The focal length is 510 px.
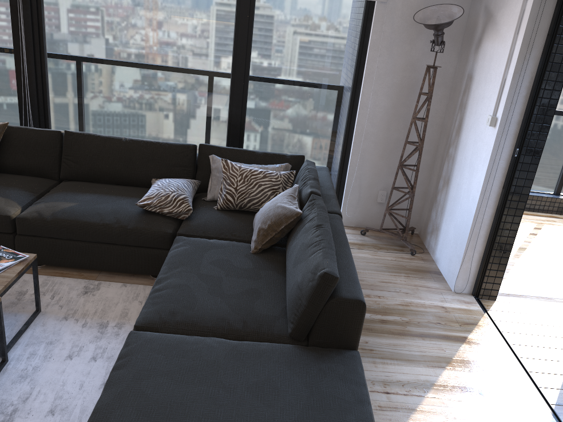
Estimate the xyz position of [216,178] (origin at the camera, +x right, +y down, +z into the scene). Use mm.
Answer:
(-451, -228, 3525)

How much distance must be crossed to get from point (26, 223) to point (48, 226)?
0.13 metres

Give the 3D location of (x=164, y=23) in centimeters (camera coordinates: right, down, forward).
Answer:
(-89, -142, 386)

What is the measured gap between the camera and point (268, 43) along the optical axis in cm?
391

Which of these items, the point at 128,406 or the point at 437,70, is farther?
the point at 437,70

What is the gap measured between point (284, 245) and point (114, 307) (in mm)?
1048

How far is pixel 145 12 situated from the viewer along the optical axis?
383cm

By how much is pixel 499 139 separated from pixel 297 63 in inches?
64.8

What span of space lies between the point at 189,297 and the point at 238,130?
6.76 ft

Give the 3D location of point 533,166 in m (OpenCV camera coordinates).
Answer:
(1.56, -0.28, 3.15)

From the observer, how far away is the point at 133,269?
3.15 m

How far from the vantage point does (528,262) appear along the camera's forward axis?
4.18m

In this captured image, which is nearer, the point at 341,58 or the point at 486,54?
the point at 486,54

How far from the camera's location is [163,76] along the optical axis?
400 centimetres

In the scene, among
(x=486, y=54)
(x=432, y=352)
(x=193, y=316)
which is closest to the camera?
(x=193, y=316)

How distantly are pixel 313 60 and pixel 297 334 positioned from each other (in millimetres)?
2470

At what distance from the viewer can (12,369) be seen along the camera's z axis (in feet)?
7.61

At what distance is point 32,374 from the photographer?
2300mm

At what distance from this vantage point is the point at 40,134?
3623 mm

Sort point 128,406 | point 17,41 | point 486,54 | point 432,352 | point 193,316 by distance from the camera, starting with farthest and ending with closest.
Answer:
point 17,41, point 486,54, point 432,352, point 193,316, point 128,406

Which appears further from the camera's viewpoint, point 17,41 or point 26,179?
point 17,41

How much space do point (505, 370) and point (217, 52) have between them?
2.95 metres

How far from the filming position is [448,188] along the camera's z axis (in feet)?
12.4
